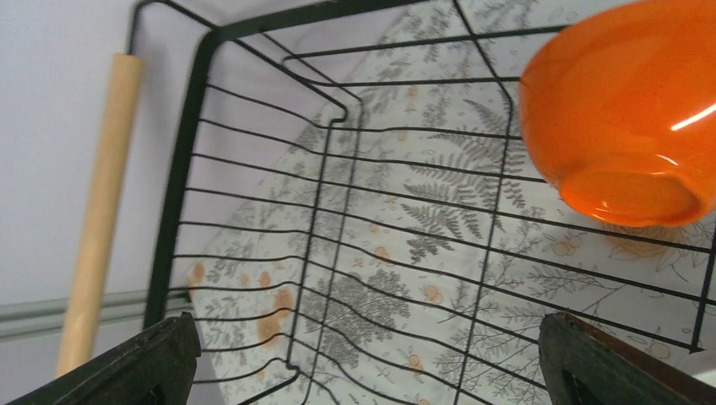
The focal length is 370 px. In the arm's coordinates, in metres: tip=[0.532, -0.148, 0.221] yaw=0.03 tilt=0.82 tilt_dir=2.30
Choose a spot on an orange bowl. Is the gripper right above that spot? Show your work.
Orange bowl: at (625, 110)
Where the gripper would land: (532, 283)
Gap right in the image ~ 0.062 m
Gap up in the image ~ 0.076 m
Image right, in the arm's axes = (cos(yaw), sin(yaw)) = (cos(0.03), sin(0.03)) = (1.000, 0.030)
Image up, in the arm's axes = (-sin(yaw), cos(yaw)) = (-0.030, 1.000)
Move = gap right * image right + gap up * image up = 0.062 * (1.000, 0.030) + 0.076 * (-0.030, 1.000) = (0.060, 0.078) m
Target = tip + move = (0.532, -0.148) + (0.060, 0.078) = (0.592, -0.070) m
Length of the move = sqrt(0.060**2 + 0.078**2) = 0.098 m
Lined up (within 0.02 m)? 0.098 >= 0.02, so no
